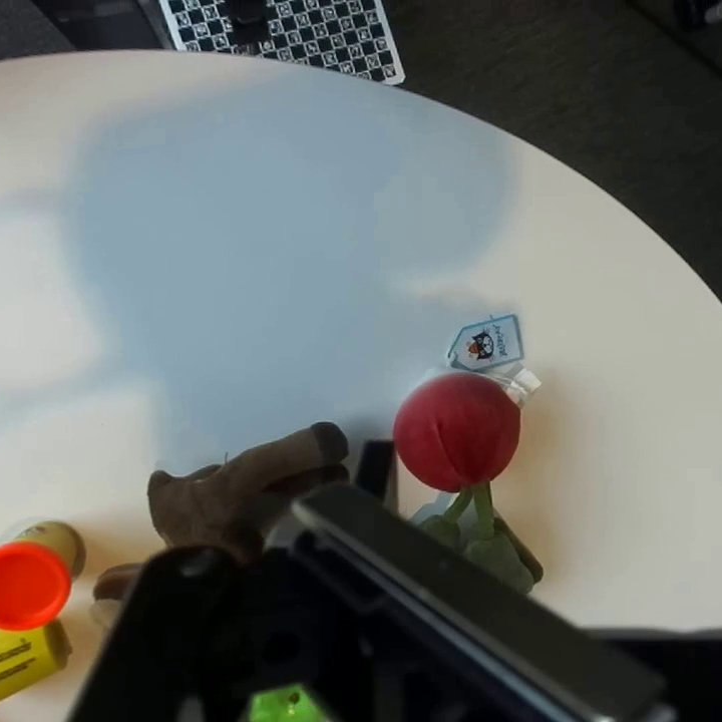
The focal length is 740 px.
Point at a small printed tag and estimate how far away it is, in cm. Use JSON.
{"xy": [486, 344], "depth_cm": 50.0}
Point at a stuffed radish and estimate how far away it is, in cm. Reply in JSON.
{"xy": [457, 428], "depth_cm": 43.1}
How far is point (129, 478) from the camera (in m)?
0.47
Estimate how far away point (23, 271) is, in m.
0.43
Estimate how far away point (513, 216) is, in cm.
48.3
